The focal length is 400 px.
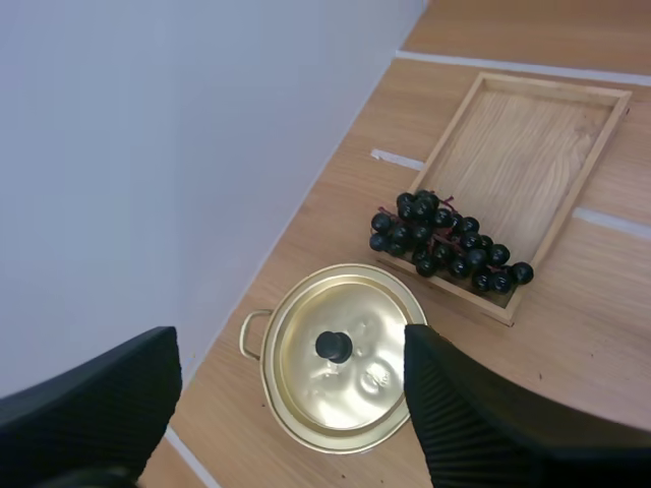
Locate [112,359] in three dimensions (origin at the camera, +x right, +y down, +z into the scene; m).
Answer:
(-0.046, 0.026, 0.084)

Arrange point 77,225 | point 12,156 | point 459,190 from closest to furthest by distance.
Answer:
point 12,156 < point 77,225 < point 459,190

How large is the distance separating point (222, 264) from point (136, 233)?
0.130 metres

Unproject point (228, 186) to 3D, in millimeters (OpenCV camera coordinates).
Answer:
(-116, -59, 452)

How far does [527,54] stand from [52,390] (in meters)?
0.529

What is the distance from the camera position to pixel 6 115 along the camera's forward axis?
0.874ft

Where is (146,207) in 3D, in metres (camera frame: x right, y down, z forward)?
(-0.176, -0.029, 0.380)

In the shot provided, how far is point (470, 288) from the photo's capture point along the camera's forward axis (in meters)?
0.379

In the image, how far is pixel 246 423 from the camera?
423mm

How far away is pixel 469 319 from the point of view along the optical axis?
374mm

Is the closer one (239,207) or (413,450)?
(413,450)

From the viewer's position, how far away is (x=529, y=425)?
0.059 metres

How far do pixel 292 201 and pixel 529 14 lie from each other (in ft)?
1.218

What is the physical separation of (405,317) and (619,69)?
1.132 feet

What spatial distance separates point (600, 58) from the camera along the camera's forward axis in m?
0.417

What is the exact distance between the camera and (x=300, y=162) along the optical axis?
0.530m

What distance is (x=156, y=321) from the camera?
1.462 ft

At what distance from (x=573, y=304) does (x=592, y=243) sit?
0.060m

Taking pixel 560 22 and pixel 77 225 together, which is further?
pixel 560 22

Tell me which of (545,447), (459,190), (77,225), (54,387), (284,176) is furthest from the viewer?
(284,176)

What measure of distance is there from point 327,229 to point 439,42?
0.286m

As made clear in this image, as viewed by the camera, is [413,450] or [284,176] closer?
[413,450]

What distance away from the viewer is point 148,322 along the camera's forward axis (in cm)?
43.7
